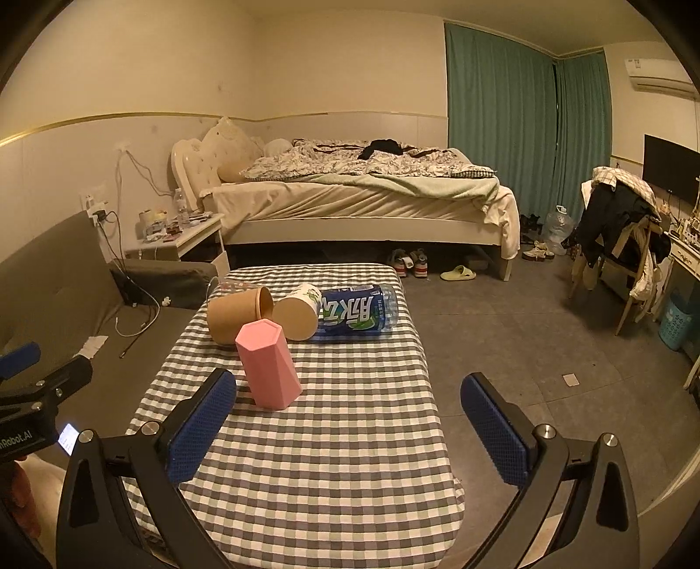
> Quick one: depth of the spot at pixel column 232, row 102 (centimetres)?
187.0 cm
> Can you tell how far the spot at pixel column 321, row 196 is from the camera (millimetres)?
1430 mm
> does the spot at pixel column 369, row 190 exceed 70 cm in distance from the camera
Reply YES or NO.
YES
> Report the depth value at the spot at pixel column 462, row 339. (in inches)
45.6 in
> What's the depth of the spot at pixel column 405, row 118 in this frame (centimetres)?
240.1 cm
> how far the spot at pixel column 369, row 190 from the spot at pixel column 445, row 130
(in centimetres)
185.2 cm
